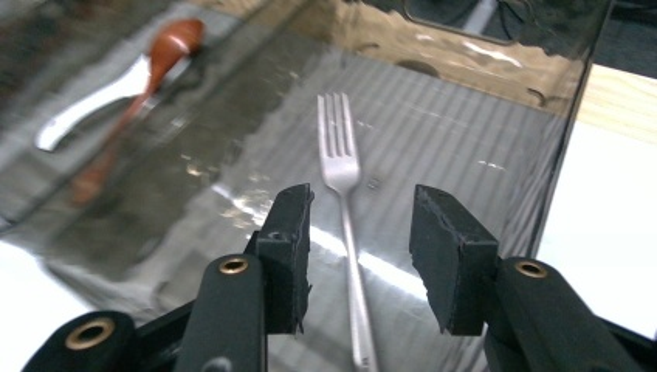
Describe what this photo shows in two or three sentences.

A two-fingered black gripper is reaching over a clear plastic tray with a metal fork lying in it. To the left, in another part of the tray, are a reddish-brown spoon and a white, curved utensil. Light surfaces show on both sides of the tray.

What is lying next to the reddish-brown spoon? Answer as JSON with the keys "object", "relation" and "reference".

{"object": "white curved utensil", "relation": "next to", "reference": "reddish-brown spoon"}

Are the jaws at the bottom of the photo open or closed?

The jaws are open.

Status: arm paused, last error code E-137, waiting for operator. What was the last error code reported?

The last error code reported was E-137.

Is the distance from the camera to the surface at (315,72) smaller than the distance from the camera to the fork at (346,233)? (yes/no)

No

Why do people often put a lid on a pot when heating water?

A lid keeps heat in, so the water boils sooner.

